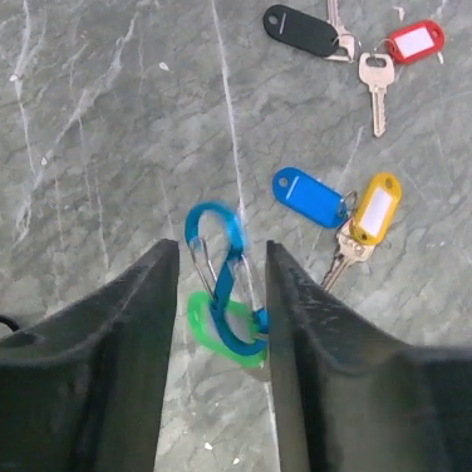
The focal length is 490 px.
If the picture were mirrored top-to-bottom, would the green tag at [202, 318] then sit nearer the bottom edge than the black-tagged key at [286, 25]? Format: JSON
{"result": "no"}
Counting the yellow tag at [373, 217] and the blue S-shaped clip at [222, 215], how many lie further right in the image than the blue S-shaped clip: one or none? Format: JSON
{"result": "one"}
Is it untrue that the red-tagged key at [421, 39] is not right of the black-tagged key at [286, 25]? Format: JSON
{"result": "yes"}
To centre the yellow tag at [373, 217] by trimming the frame, which side should I trim, right or left? Format: JSON
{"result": "left"}
Copying the photo's arrangement of the blue S-shaped clip and the red-tagged key at [421, 39] onto a shelf, which side would the red-tagged key at [421, 39] occupy, right or left? Format: JSON
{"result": "right"}
Once the picture is rotated 180 degrees, which would have the larger top-origin y pixel value, the red-tagged key at [421, 39] or the yellow tag at [373, 217]? Format: JSON
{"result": "the red-tagged key"}
